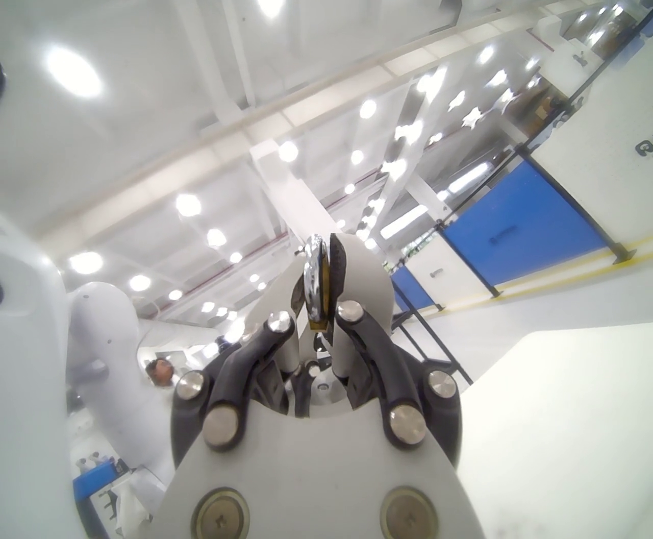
Estimate depth: pixel (193,128). (in metres)
Its depth is about 2.95 m.
From the camera, how far is pixel (525,319), in metres?
Close to 2.14 m.
Could you estimate how far pixel (127,132) is from the camera, in metres?
Pixel (127,132) sits about 2.59 m away.
Estimate the real-world distance between pixel (276,61) and pixel (279,172). (in metres)
They're about 1.34 m apart.
Who's farther from the camera here, pixel (276,61) or pixel (469,47)?
Pixel (469,47) is the farther one.
Find the distance between pixel (283,100) and the camera. (in metres)
The depth is 2.98 m.
